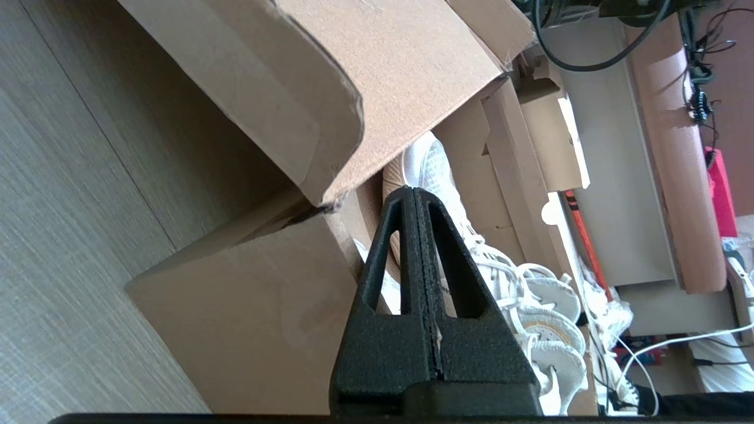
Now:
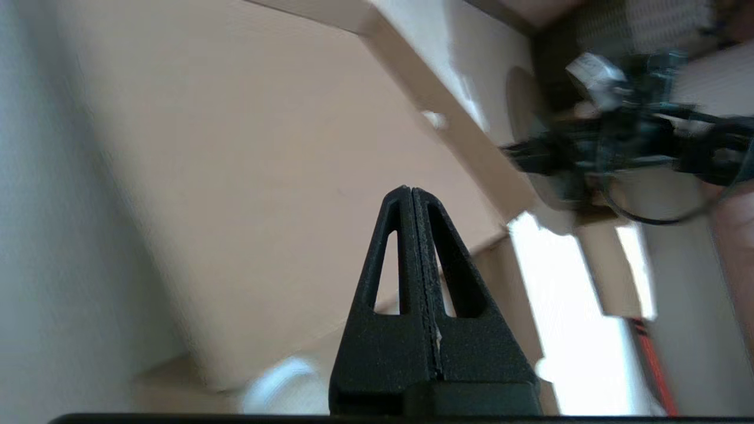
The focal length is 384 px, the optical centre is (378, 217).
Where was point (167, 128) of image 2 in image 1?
out of view
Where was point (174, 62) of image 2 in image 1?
out of view
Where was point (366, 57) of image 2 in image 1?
out of view
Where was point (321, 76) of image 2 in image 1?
out of view
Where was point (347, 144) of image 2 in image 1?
out of view
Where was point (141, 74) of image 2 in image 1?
out of view
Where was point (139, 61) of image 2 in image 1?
out of view
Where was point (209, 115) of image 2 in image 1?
out of view
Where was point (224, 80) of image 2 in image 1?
out of view
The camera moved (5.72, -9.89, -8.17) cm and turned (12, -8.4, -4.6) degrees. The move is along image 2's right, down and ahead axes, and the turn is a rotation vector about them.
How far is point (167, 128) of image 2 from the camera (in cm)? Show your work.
Match in image 1: out of view, so can't triangulate
Estimated depth ≈ 22.9 cm
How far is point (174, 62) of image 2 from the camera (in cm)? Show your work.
Match in image 1: out of view, so can't triangulate
Estimated depth ≈ 25.7 cm
